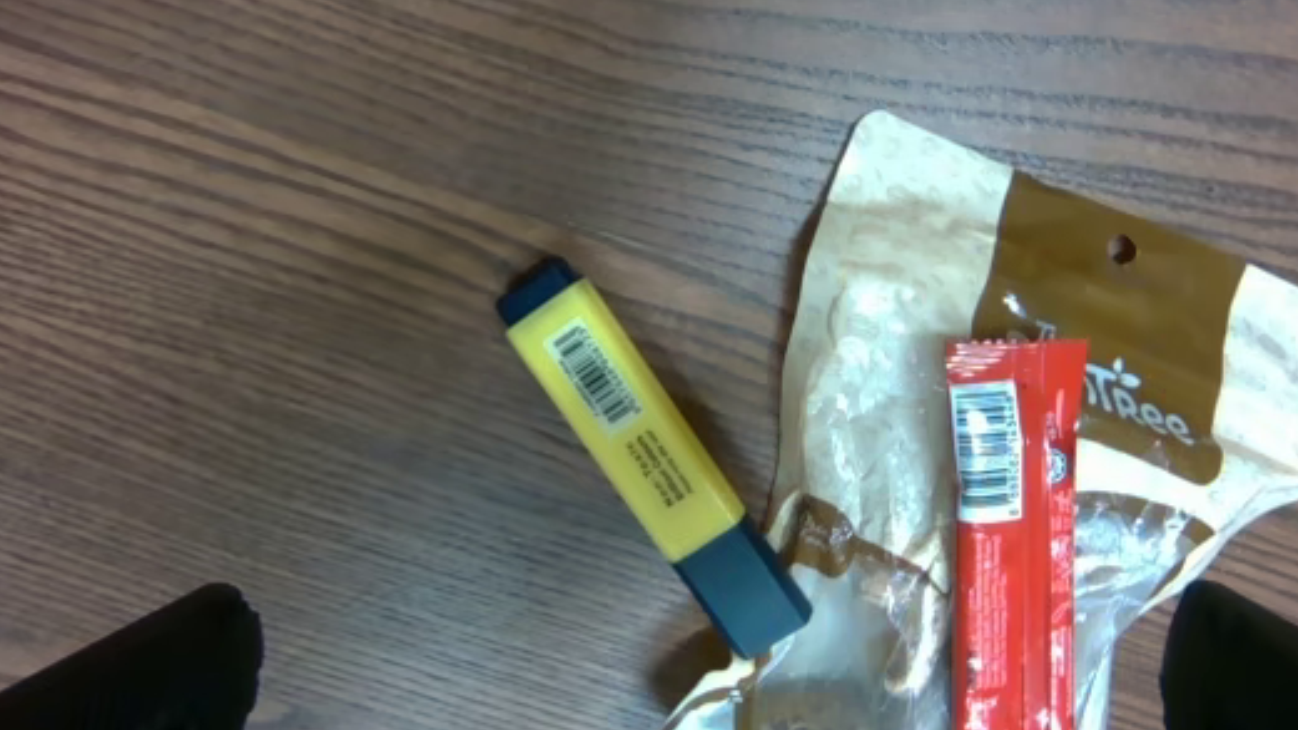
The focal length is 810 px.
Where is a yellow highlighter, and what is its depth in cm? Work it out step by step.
Pixel: (569, 340)
Opposite edges: (526, 277), (778, 639)
Size in the image = √((778 − 526)² + (639 − 277)²) = 441 px
True size ≈ 11.6 cm
Depth = focal length × true size ÷ size in the image = 810 × 11.6 ÷ 441 = 21.3 cm
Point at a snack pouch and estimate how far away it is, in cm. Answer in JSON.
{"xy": [962, 252], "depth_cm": 20.3}
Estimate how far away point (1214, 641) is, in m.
0.084
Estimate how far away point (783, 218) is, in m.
0.215
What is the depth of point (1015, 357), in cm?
18.6
